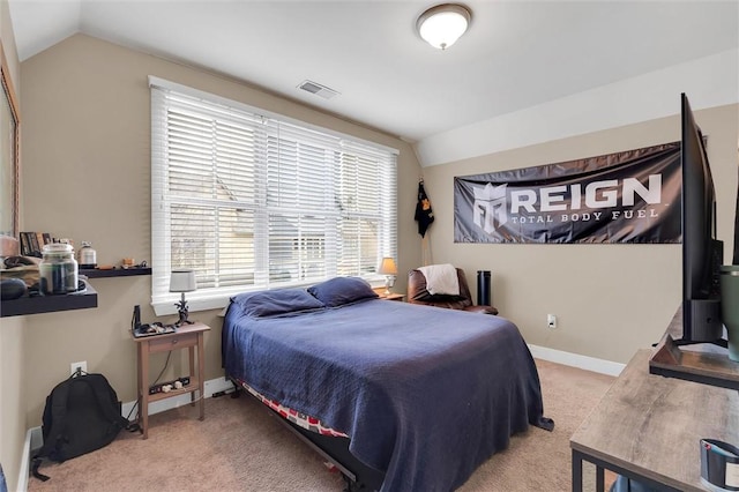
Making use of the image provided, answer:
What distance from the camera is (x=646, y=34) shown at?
2.36m

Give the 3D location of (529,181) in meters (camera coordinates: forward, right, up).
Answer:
(3.83, 1.81, 0.72)

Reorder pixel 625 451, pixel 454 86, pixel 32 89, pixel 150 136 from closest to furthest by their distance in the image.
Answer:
pixel 625 451
pixel 32 89
pixel 150 136
pixel 454 86

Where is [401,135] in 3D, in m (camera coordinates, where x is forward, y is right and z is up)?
(4.58, 0.43, 1.49)

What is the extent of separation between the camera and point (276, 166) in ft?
11.1

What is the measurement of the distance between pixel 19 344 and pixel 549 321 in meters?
4.30

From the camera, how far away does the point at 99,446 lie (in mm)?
2133

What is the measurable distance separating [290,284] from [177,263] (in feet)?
3.48

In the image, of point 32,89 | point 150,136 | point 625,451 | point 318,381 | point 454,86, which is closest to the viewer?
point 625,451

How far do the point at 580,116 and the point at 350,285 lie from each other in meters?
2.84

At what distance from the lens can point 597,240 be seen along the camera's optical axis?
3.39m

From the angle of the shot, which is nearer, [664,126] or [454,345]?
[454,345]

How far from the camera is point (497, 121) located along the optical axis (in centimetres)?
387

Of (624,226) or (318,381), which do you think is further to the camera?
(624,226)

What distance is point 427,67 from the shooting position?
2826 mm

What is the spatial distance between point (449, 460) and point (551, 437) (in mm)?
999

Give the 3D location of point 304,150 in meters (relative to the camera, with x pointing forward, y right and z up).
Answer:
(3.62, -0.70, 1.02)

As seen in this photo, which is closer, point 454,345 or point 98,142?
point 454,345

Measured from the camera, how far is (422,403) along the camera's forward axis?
1.59 m

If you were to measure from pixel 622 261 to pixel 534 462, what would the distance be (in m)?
2.25

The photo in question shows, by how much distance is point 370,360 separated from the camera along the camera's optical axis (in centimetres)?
171

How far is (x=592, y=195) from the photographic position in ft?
11.2

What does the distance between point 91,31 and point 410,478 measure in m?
3.37
